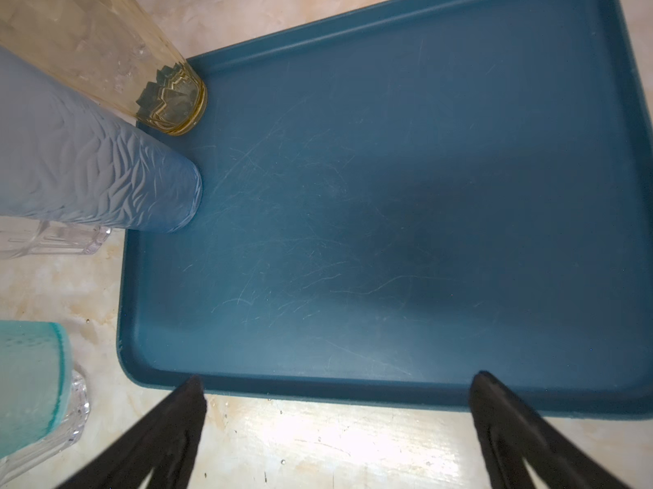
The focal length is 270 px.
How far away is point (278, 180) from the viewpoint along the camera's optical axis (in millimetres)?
220

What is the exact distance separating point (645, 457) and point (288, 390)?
202mm

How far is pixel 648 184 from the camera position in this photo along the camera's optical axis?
14.7 cm

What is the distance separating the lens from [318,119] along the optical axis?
0.709ft

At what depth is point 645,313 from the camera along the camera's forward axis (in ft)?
0.477

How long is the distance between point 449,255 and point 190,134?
241 millimetres

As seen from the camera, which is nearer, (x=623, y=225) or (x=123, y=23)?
(x=623, y=225)

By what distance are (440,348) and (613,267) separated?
107mm

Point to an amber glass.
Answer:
[173,106]

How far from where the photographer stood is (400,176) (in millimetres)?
192

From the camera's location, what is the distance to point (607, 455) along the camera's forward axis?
0.148m

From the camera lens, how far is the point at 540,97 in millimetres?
171

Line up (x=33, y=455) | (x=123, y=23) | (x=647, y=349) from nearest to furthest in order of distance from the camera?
(x=647, y=349) → (x=123, y=23) → (x=33, y=455)

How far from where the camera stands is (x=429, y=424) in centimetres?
17.5

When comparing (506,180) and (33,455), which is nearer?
(506,180)

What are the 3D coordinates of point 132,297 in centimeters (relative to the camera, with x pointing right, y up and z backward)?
(-16.8, -4.3, -24.9)

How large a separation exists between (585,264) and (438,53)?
0.538ft

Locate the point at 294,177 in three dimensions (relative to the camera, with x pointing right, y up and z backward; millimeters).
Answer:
(-25, 50, -216)
